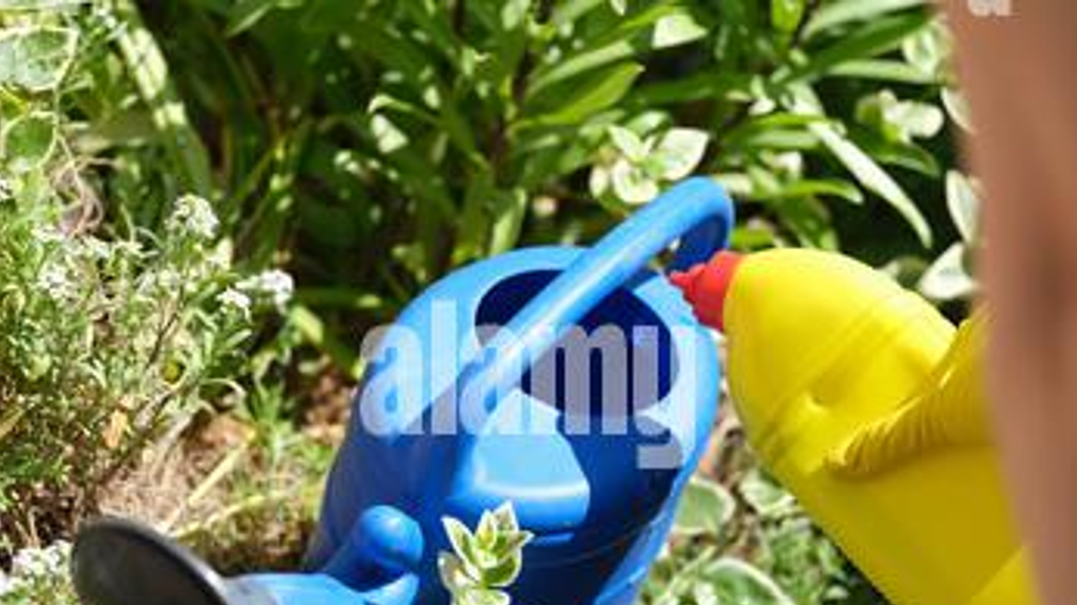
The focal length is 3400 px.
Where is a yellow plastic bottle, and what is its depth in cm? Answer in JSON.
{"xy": [904, 510], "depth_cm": 147.5}
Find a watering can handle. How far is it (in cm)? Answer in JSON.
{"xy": [600, 280], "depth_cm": 147.2}
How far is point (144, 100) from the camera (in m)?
1.719
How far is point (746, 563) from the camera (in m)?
1.763
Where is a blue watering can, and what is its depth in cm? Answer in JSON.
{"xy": [457, 460], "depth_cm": 144.8}
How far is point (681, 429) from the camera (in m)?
1.500
